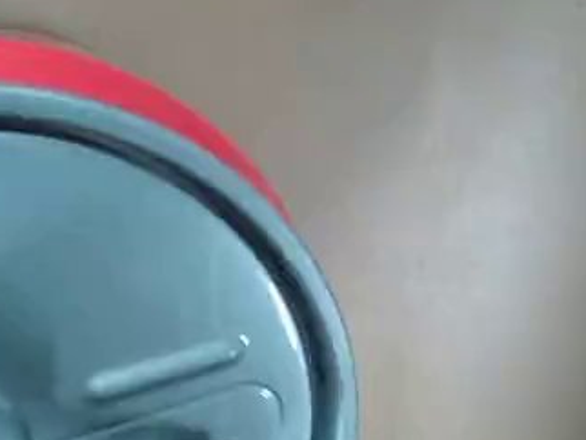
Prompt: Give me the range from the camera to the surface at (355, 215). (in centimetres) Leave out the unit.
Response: 38.7

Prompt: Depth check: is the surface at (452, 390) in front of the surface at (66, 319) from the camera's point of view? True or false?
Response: false

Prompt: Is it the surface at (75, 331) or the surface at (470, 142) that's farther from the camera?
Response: surface at (470, 142)

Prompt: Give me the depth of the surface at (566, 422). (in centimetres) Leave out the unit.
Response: 48.0

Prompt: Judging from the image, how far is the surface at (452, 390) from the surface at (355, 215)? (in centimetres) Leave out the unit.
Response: 13.6

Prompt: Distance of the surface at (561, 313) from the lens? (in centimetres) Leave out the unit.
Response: 45.4

